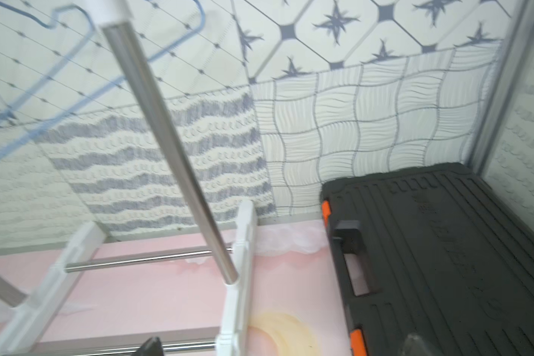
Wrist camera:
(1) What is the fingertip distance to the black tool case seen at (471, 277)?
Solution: 0.331m
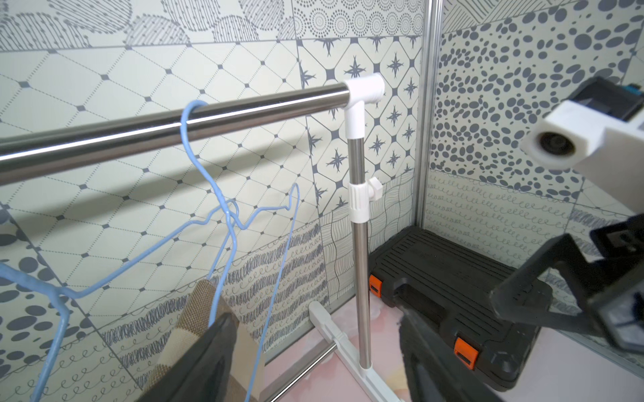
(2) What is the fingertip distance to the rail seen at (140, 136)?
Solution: 0.152m
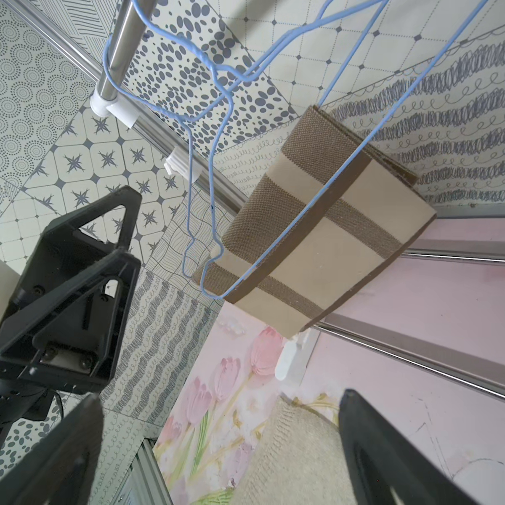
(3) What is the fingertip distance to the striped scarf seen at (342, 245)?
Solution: 0.358m
